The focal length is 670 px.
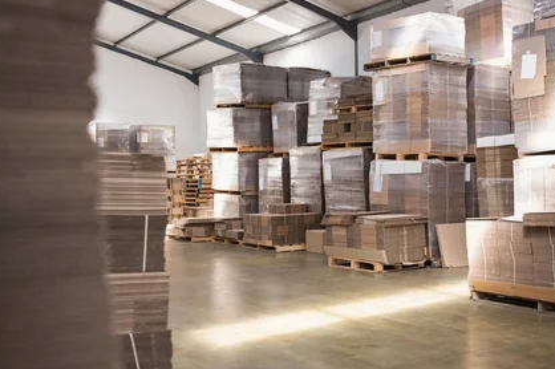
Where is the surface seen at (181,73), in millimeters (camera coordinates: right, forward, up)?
(-3359, 23560, 3889)

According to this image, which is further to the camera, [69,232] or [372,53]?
[372,53]

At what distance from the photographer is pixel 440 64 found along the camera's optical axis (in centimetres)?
878

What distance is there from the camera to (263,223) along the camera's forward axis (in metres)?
11.9

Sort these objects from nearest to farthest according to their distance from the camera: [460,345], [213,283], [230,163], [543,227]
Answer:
[460,345], [543,227], [213,283], [230,163]

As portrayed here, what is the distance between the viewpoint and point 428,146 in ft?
29.1

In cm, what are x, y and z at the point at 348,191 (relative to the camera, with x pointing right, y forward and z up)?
(116, 1080, -12)

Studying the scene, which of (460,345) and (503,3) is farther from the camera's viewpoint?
(503,3)

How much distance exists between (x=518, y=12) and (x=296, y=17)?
781 centimetres

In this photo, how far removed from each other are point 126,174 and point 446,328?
328cm

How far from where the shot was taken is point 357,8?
584 inches

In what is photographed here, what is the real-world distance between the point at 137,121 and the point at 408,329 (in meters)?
19.0

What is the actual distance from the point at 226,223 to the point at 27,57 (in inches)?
510

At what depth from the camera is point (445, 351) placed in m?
4.63

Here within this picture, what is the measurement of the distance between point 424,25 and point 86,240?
8.48 metres

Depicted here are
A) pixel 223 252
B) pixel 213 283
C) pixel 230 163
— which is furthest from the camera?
pixel 230 163

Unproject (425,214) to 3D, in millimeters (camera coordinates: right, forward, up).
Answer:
(2020, 8984, -409)

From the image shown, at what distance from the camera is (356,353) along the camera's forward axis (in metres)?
4.69

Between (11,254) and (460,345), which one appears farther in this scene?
(460,345)

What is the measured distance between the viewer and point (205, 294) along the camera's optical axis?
749 cm

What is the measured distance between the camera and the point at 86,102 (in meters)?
0.76

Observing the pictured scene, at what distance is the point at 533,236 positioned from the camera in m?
5.76

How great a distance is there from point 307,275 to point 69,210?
26.1 ft
